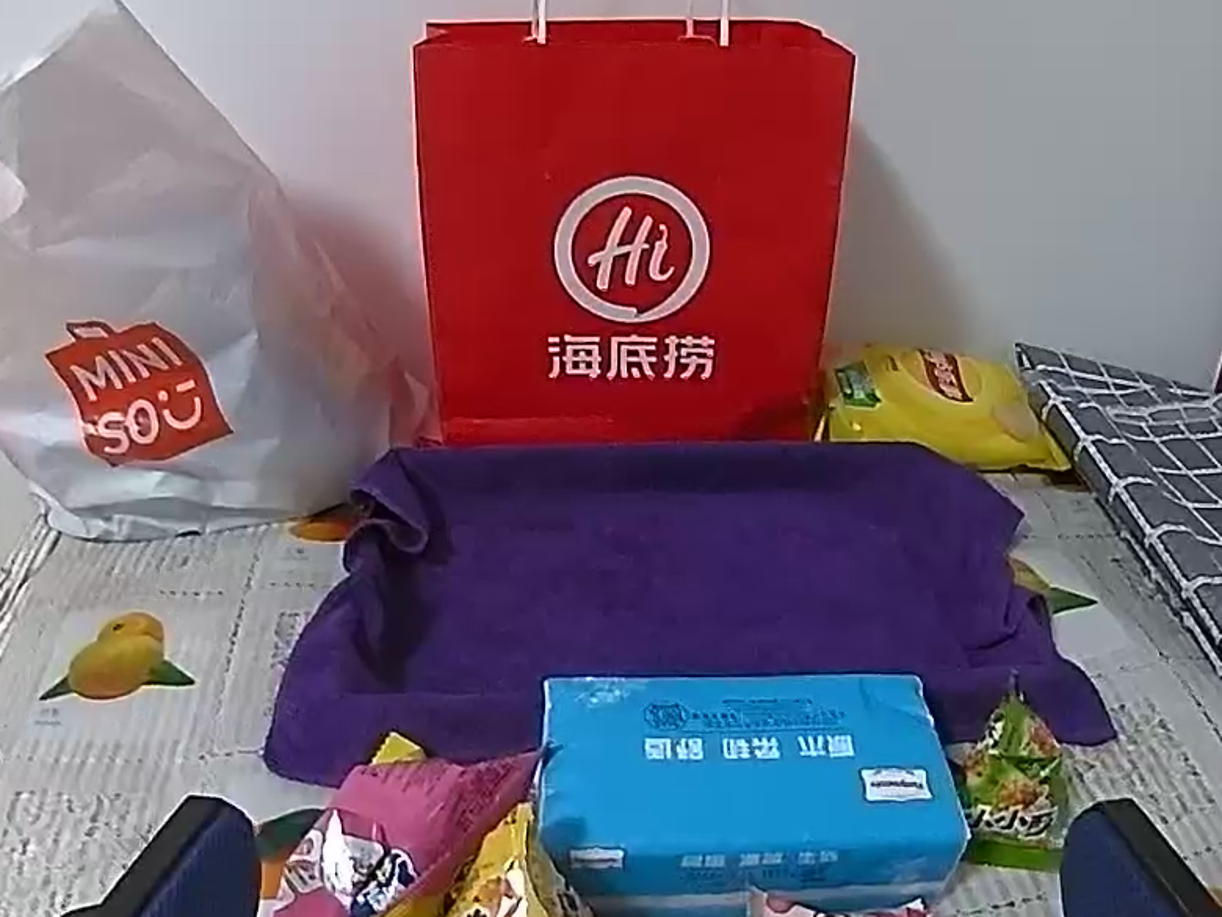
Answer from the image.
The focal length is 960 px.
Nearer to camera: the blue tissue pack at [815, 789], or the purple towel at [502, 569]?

the blue tissue pack

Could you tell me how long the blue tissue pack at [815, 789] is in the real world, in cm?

15.1 centimetres

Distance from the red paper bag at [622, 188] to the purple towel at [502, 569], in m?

0.213 metres

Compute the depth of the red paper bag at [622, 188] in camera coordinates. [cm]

48.2 centimetres

